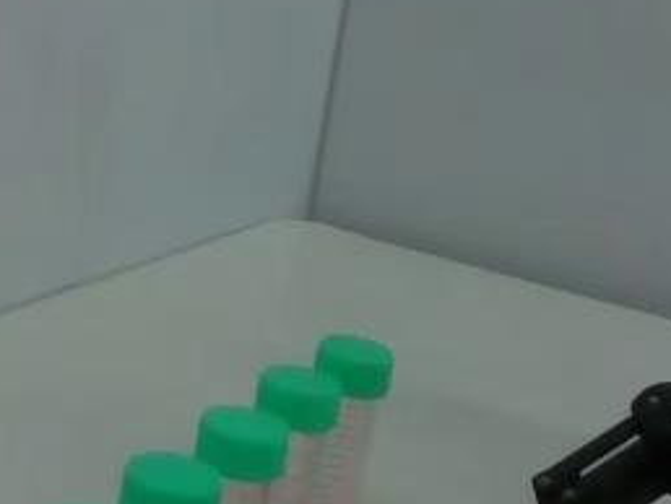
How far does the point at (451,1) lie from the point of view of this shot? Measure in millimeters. About 952 mm.
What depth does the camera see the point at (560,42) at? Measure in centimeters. About 93.4 cm.
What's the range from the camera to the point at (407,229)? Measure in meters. About 0.991 m.
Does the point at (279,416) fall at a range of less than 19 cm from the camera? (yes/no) No.
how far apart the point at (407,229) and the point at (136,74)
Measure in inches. About 10.4 in.
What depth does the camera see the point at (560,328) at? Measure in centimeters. About 88.7 cm.
